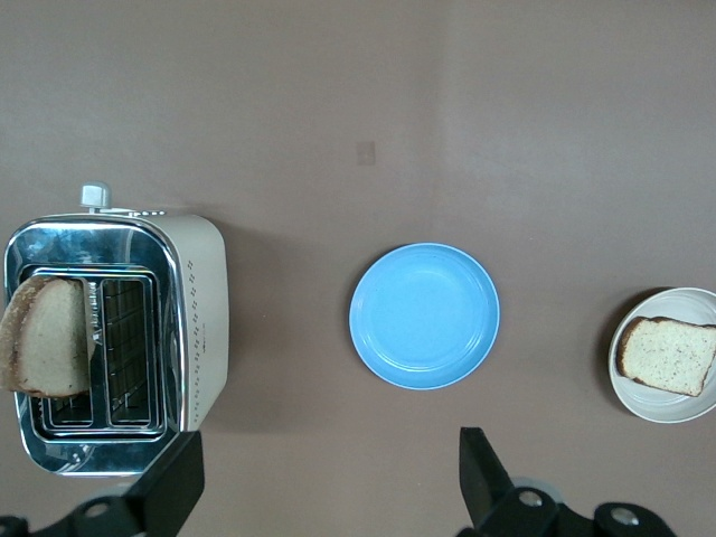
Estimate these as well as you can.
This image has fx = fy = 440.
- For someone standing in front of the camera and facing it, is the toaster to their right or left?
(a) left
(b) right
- b
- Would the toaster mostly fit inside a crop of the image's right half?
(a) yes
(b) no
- b
